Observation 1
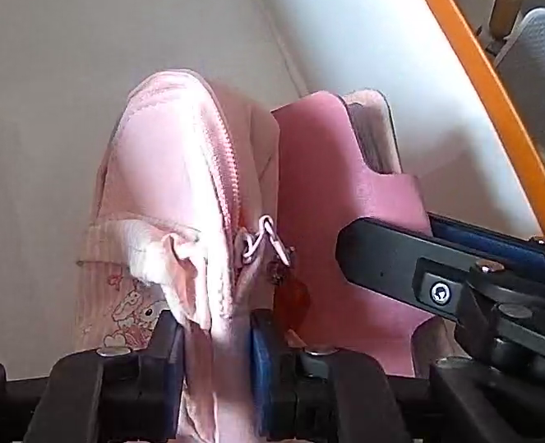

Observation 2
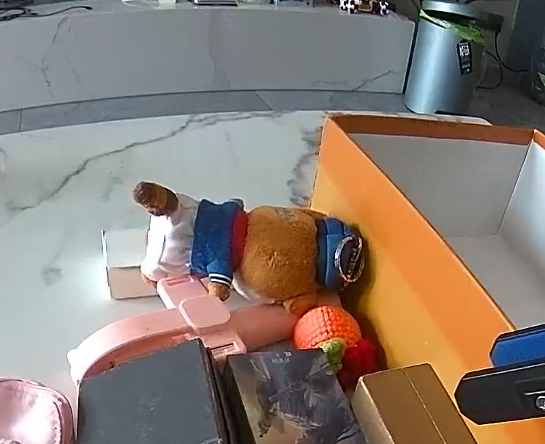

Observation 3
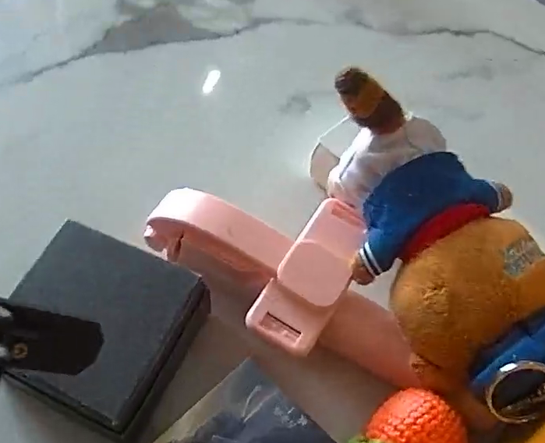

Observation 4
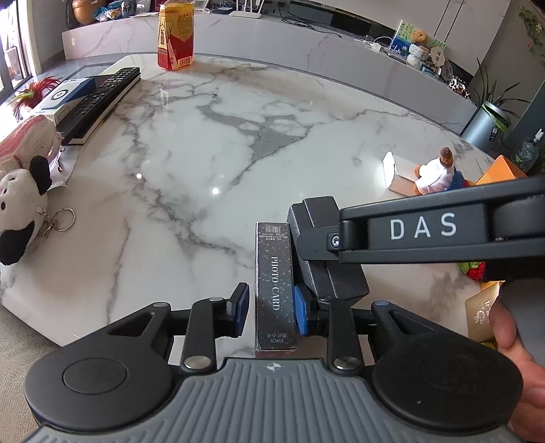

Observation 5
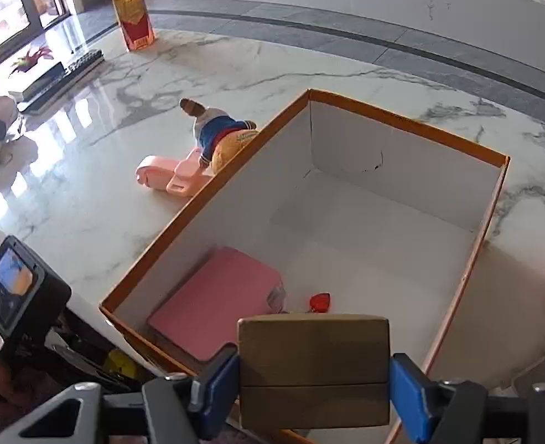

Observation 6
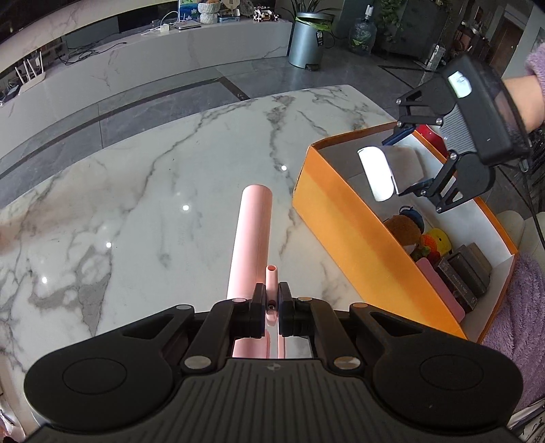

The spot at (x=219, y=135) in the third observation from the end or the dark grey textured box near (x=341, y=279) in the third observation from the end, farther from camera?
the spot at (x=219, y=135) in the third observation from the end
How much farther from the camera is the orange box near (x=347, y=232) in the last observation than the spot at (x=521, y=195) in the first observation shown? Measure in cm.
6.8 cm
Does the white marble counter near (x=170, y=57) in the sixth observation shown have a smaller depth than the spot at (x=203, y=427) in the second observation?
nope
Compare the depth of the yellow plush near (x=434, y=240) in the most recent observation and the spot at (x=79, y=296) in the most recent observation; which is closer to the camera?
the spot at (x=79, y=296) in the most recent observation
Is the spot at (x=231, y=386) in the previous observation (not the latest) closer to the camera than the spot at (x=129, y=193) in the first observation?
yep
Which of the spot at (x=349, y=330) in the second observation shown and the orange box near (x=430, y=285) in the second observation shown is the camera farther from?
the spot at (x=349, y=330) in the second observation shown
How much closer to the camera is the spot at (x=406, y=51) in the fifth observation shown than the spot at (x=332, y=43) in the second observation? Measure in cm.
39.2 cm
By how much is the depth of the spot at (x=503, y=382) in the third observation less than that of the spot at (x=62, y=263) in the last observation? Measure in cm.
6.1 cm
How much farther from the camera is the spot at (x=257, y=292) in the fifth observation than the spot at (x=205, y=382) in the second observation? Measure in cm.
9.1 cm
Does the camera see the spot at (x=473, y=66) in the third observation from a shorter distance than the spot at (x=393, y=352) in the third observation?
nope
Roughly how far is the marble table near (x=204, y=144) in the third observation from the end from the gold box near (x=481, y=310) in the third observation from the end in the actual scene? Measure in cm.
38.5 cm
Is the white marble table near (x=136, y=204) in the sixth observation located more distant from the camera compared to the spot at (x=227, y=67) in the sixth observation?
nope
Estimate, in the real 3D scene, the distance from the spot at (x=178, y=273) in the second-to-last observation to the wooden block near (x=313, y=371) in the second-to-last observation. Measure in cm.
23.4 cm
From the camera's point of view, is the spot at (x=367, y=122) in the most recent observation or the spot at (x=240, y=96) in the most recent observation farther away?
the spot at (x=240, y=96) in the most recent observation
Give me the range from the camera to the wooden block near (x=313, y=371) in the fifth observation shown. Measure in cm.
12.9 cm
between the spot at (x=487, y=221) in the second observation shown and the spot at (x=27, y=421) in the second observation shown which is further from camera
the spot at (x=487, y=221) in the second observation shown
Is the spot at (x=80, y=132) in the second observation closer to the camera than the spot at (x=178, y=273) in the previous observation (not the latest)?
nope
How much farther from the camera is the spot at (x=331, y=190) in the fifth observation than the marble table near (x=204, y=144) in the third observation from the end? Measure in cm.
18.1 cm
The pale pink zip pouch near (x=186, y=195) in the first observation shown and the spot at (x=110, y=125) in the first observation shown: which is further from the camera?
the spot at (x=110, y=125) in the first observation shown
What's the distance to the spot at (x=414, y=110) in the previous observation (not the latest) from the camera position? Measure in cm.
57.3 cm
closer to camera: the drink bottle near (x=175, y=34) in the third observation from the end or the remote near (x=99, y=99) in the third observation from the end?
the remote
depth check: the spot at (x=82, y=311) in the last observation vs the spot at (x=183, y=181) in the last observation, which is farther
the spot at (x=183, y=181) in the last observation
